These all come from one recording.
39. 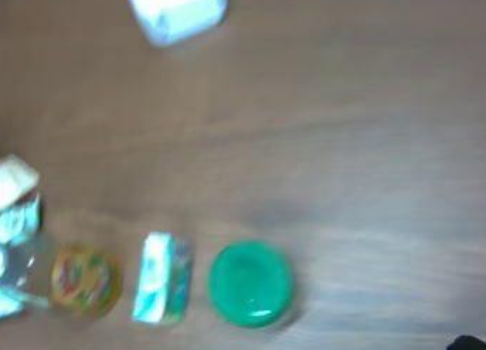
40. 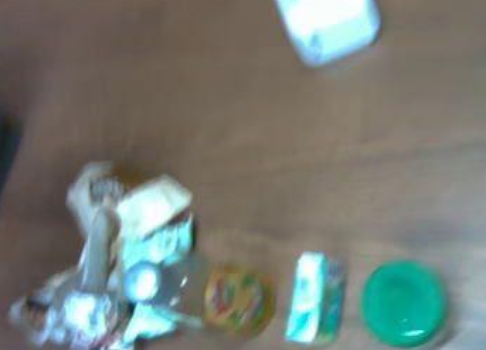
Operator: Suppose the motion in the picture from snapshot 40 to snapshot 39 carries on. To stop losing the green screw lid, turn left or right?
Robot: Left.
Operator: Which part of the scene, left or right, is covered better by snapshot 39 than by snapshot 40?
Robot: Right.
